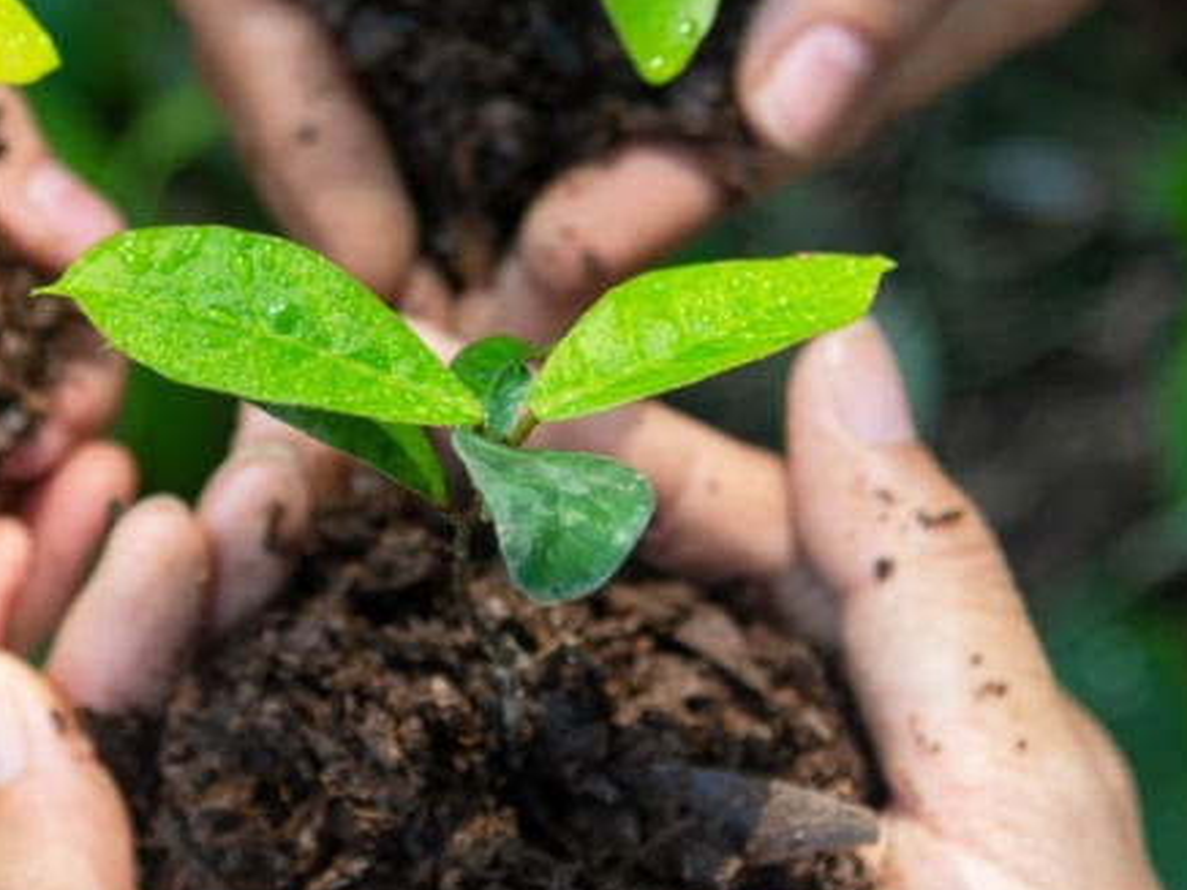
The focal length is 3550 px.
Q: Need to know how long the glossy green leaf at <259, 325> is before moving on.
A: Roughly 0.038 metres.
